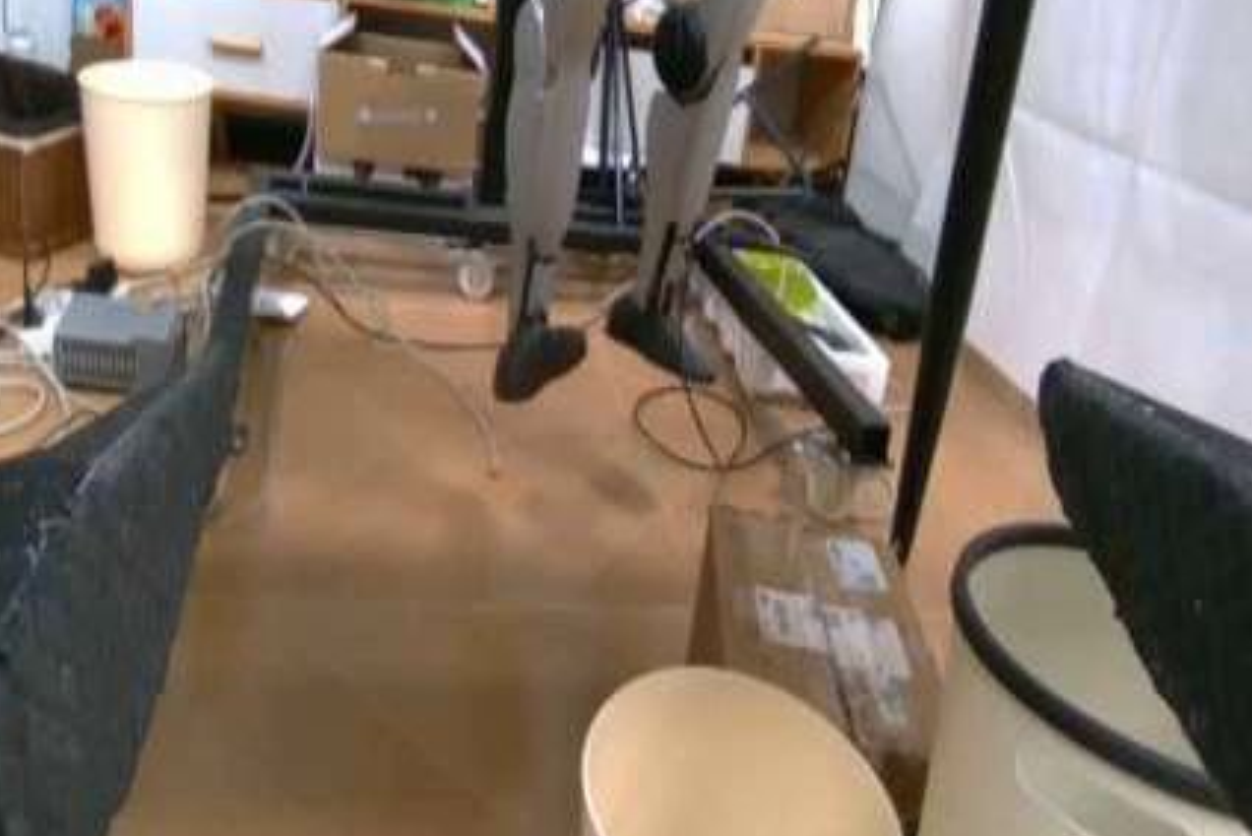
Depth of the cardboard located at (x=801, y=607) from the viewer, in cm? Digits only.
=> 93.1
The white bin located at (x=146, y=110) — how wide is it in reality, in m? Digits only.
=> 0.215
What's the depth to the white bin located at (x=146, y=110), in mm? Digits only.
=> 1723
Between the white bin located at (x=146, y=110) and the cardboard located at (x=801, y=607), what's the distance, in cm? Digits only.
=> 135.2
